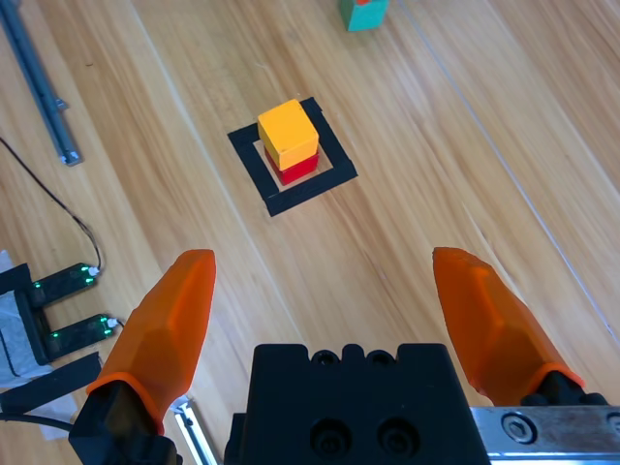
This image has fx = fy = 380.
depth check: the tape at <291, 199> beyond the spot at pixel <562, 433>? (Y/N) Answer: Y.
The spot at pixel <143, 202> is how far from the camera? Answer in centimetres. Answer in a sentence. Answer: The camera sees the spot at pixel <143, 202> at a depth of 37.8 centimetres.
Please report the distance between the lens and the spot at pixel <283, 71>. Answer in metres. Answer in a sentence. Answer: The range from the camera to the spot at pixel <283, 71> is 0.419 metres.
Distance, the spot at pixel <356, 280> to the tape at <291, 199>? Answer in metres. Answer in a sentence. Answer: As the crow flies, the spot at pixel <356, 280> to the tape at <291, 199> is 0.106 metres.
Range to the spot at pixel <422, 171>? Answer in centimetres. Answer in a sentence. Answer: Looking through the camera, the spot at pixel <422, 171> is about 40.8 centimetres away.
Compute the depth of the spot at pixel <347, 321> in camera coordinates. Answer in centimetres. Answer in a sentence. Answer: From the lens, the spot at pixel <347, 321> is about 37.1 centimetres away.
